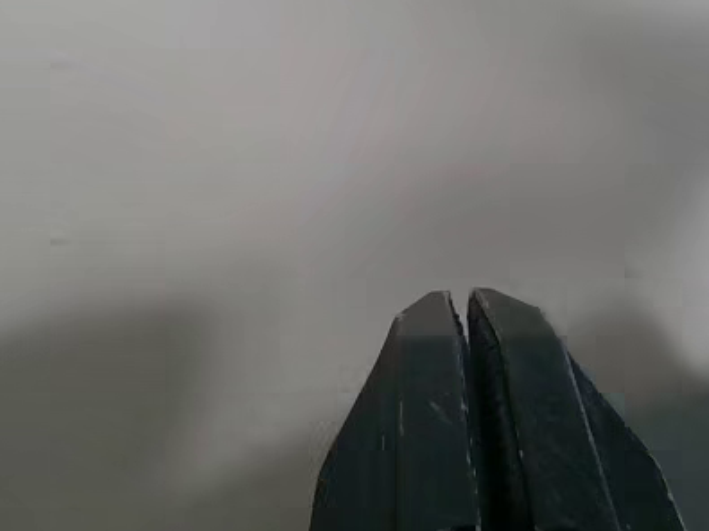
Work out how far the spot at (483, 350) is from the camera's viewpoint. [cm] Answer in a sentence.
Answer:
The estimated depth of the spot at (483, 350) from the camera is 8cm.
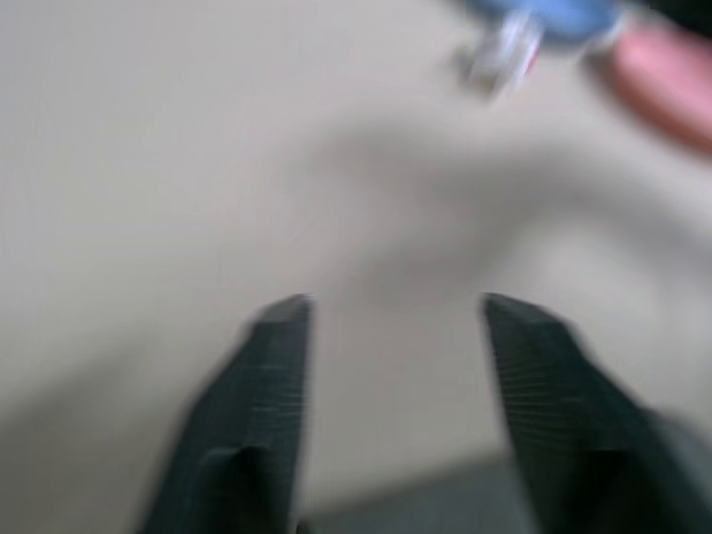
Work out how far the spot at (481, 104) is from the camera's viewpoint. [cm] Answer in a sentence.
Answer:
The estimated depth of the spot at (481, 104) from the camera is 34cm.
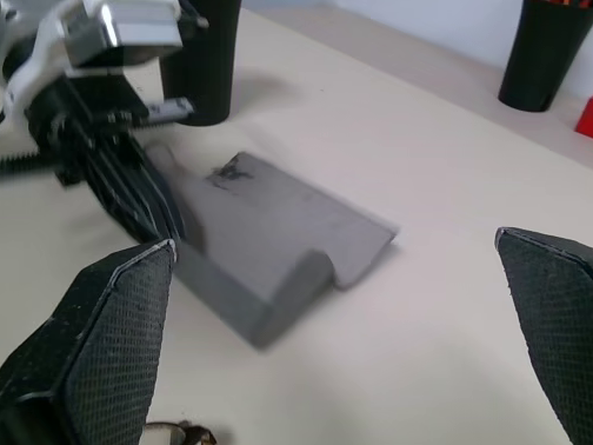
Work out how far the spot at (47, 123) is from the camera's viewpoint. [cm] Answer in a sentence.
Answer:
The estimated depth of the spot at (47, 123) from the camera is 23cm.
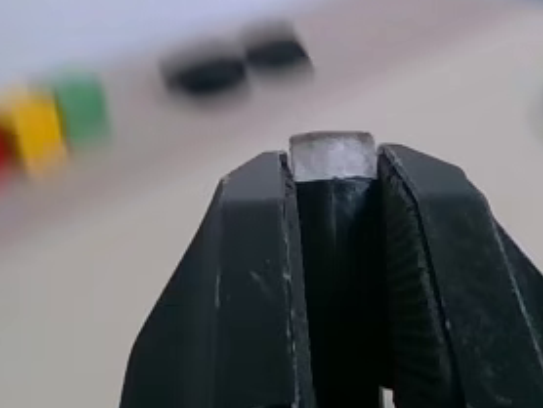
Work out how far the spot at (325, 246) is from the camera's viewpoint. [cm] Answer in a sentence.
Answer:
The estimated depth of the spot at (325, 246) from the camera is 9cm.
